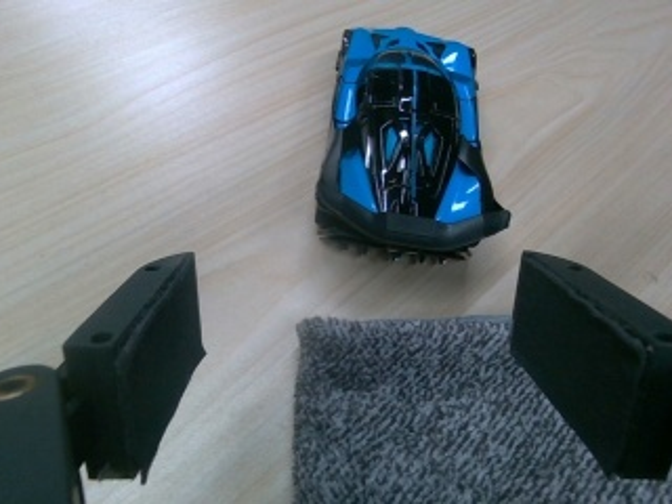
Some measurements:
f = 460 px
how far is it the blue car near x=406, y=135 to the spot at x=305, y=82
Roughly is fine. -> approximately 84mm
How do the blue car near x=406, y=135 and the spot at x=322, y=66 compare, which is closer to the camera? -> the blue car near x=406, y=135
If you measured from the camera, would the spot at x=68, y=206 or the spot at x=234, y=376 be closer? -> the spot at x=234, y=376
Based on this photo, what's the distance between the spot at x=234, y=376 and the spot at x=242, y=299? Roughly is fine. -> approximately 29mm
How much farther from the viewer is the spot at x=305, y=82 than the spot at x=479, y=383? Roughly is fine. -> approximately 77mm
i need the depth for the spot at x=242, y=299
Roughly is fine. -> approximately 169mm
